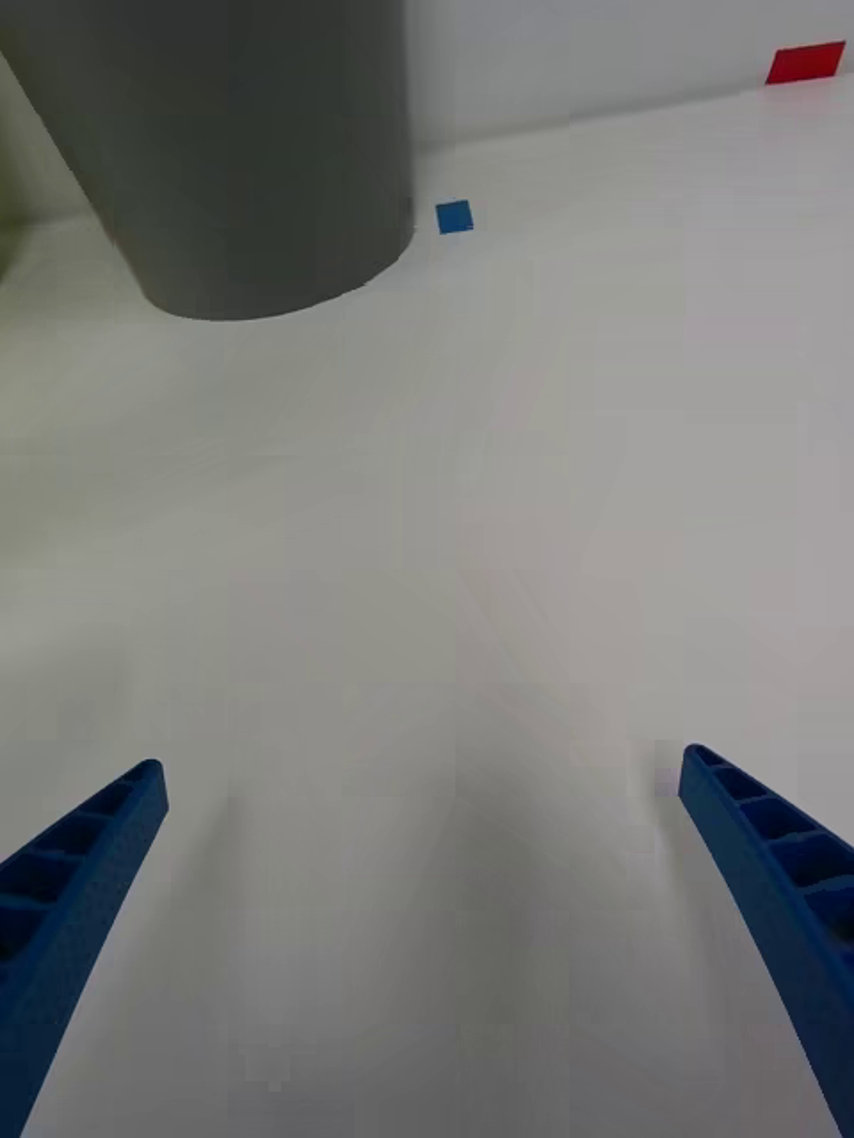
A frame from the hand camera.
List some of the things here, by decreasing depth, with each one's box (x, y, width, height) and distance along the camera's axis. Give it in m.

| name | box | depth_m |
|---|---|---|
| red square | [767, 41, 78, 44] | 0.446 |
| blue square | [436, 199, 39, 36] | 0.388 |
| gray trash bin | [0, 0, 413, 320] | 0.287 |

